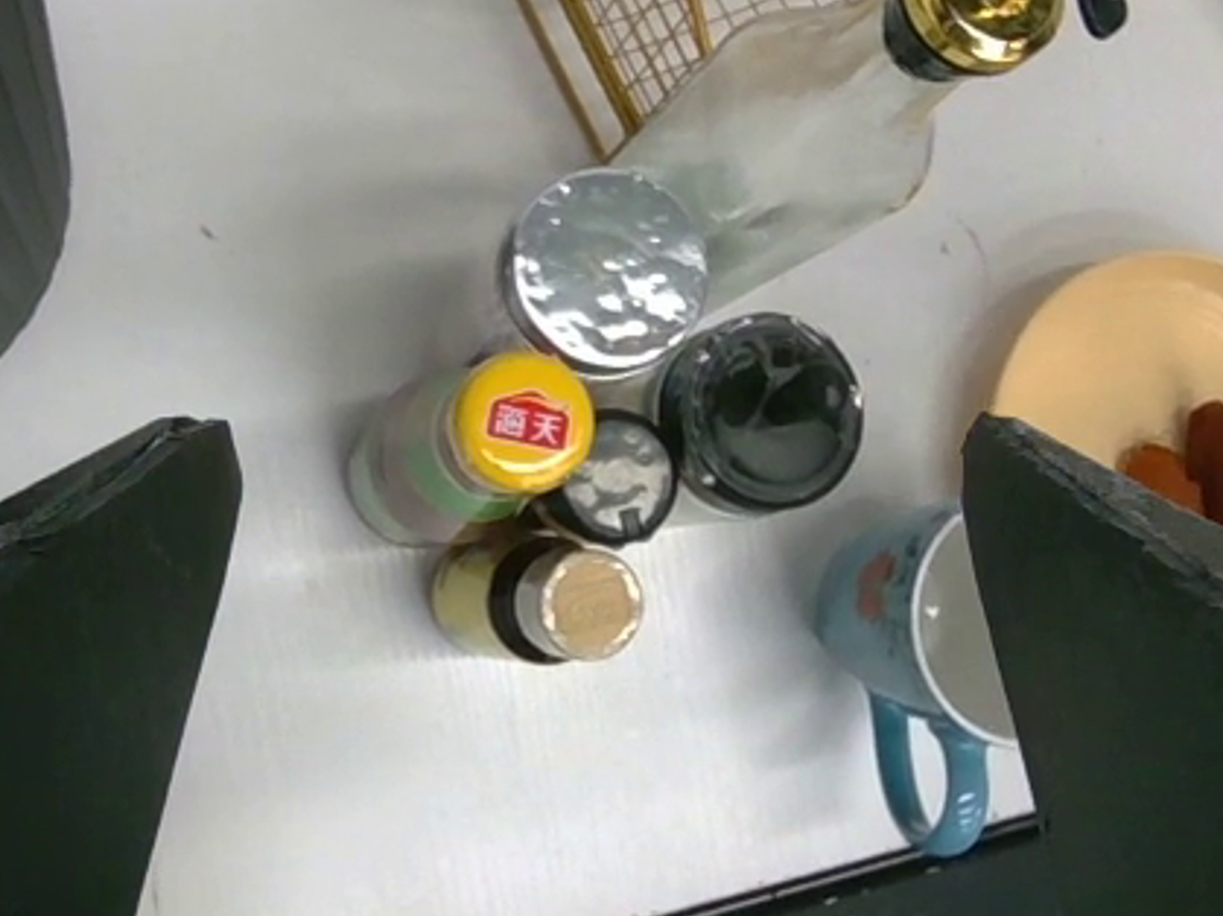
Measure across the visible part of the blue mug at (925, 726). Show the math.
Real span: about 10.8 cm
Opposite edges: (876, 526), (958, 855)
Apparent span = sqrt((958 - 876)^2 + (855 - 526)^2) = 339 px
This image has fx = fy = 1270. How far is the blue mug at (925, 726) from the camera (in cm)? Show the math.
Depth = focal length * real span / apparent span = 1270 * 10.8 / 339 = 40.5 cm
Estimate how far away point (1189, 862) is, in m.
0.092
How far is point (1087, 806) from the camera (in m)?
0.111
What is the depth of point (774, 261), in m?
0.374
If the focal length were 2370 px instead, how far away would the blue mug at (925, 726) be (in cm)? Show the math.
Depth = focal length * real span / apparent span = 2370 * 10.8 / 339 = 75.5 cm
